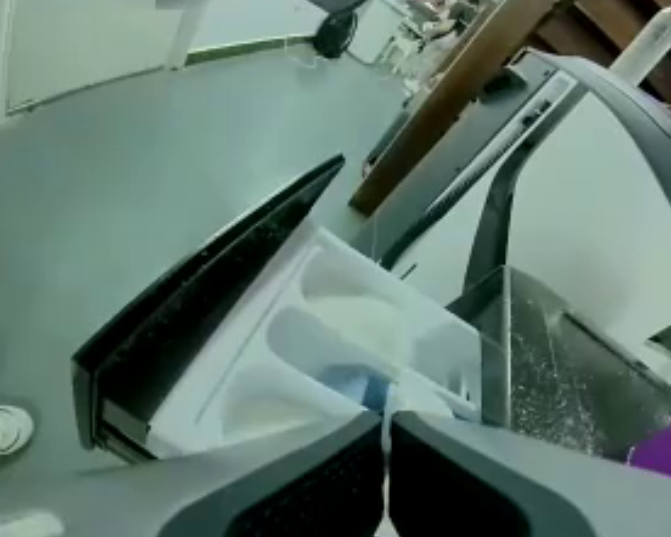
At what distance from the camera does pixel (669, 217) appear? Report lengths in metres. approx. 0.317 m
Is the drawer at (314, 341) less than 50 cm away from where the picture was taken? yes
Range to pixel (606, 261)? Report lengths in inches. approx. 14.9 in
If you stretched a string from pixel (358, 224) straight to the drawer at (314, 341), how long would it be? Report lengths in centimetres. approx. 153.2 cm
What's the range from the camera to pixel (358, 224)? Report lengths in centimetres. approx. 171.2 cm
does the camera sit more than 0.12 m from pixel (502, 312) yes
